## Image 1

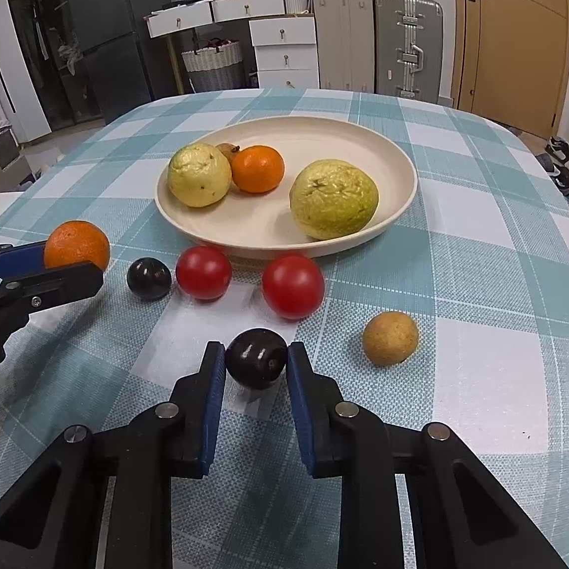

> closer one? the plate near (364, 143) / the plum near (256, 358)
The plum
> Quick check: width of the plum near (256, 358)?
2.3 centimeters
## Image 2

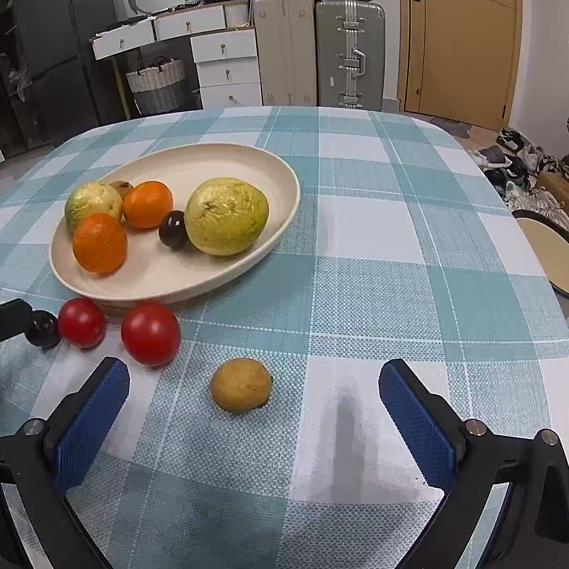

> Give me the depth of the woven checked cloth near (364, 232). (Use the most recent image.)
20.9 centimeters
